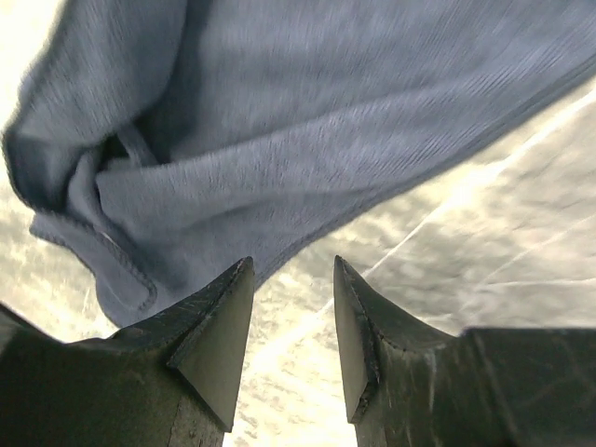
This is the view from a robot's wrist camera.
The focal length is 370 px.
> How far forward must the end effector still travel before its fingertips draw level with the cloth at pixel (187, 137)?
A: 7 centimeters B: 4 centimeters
A: 7 centimeters
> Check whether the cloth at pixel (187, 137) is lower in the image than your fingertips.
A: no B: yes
A: no
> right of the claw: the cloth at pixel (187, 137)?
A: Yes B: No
B: No
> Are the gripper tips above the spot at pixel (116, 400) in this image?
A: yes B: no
A: yes
